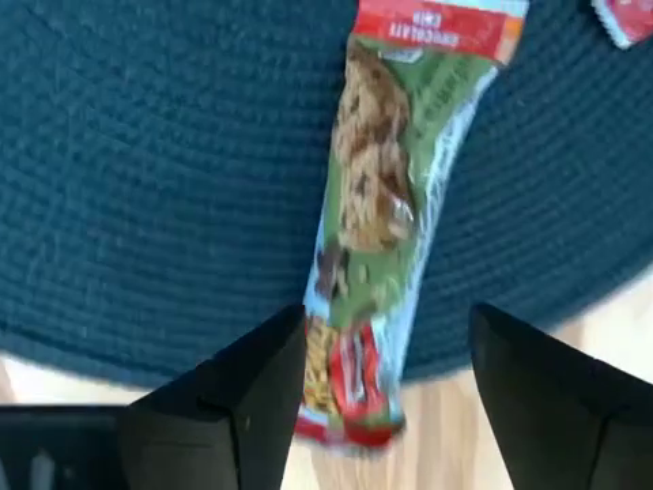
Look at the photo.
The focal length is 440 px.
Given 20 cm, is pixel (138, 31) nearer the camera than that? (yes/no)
yes
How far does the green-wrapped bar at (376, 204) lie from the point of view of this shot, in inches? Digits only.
4.4
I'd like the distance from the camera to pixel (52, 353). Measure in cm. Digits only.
13.6
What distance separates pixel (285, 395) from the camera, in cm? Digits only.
8.3
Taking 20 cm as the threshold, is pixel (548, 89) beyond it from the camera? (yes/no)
no
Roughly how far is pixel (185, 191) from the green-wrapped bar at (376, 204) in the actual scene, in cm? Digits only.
5.4
